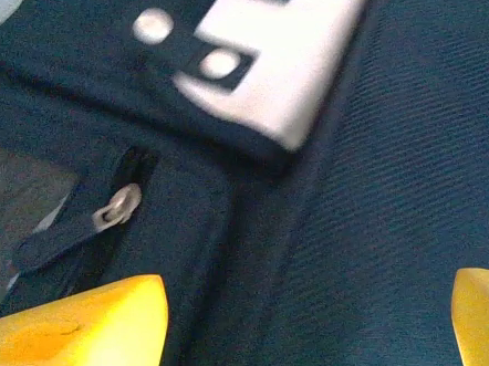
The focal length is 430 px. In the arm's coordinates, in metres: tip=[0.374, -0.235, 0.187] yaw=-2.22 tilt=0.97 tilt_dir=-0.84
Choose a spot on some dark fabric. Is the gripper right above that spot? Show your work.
Dark fabric: at (309, 346)
Spot straight below the gripper: (276, 312)
Error right in the image ~ 0.010 m
Error up in the image ~ -0.009 m
Image right, in the arm's axes = (cos(yaw), sin(yaw)) = (cos(-2.22), sin(-2.22)) = (-0.605, -0.797)
Image up, in the arm's axes = (-sin(yaw), cos(yaw)) = (0.797, -0.605)
Move = error right * image right + error up * image up = 0.010 * (-0.605, -0.797) + (-0.009) * (0.797, -0.605) = (-0.013, -0.003) m
New position = tip + move = (0.374, -0.235) + (-0.013, -0.003) = (0.361, -0.238) m
Length of the move = sqrt((-0.013)**2 + (-0.003)**2) = 0.013 m
Lined up (within 0.02 m)? 0.013 < 0.02, so yes
